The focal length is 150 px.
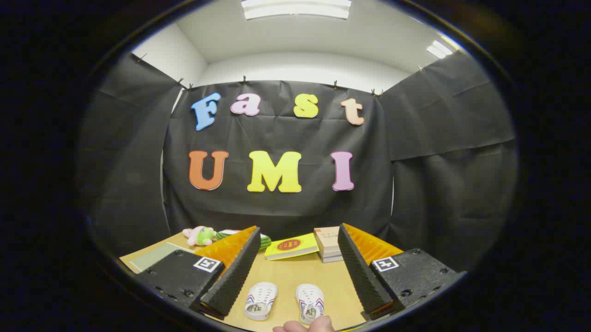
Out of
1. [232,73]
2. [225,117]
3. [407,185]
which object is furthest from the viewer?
[232,73]

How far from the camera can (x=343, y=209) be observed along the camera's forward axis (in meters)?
1.044

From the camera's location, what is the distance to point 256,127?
107.3 centimetres

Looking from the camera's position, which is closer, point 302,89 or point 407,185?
point 407,185

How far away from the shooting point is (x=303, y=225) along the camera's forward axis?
0.983 meters

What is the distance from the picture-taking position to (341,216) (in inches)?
40.70

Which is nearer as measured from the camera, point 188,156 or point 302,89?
point 188,156

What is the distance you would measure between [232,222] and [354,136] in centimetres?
117.6

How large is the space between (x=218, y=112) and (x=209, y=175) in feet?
2.049

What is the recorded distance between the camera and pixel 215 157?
0.990m

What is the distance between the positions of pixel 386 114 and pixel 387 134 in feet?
0.755

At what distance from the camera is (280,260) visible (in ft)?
2.030

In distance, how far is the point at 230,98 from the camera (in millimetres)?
1095

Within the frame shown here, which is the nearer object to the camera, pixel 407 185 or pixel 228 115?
pixel 407 185

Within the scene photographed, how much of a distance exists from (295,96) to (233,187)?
3.219 feet

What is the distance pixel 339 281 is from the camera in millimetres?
423

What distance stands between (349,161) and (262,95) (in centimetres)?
97.7

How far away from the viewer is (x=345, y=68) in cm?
138.8

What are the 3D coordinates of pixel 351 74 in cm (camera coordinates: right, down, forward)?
(59.7, -131.3, 136.1)

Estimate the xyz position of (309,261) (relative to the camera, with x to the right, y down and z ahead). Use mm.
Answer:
(44, 500, 616)

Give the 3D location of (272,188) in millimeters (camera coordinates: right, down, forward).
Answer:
(-191, 129, 1007)

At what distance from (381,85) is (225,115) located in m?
1.777

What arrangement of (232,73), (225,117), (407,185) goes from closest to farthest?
(407,185) < (225,117) < (232,73)
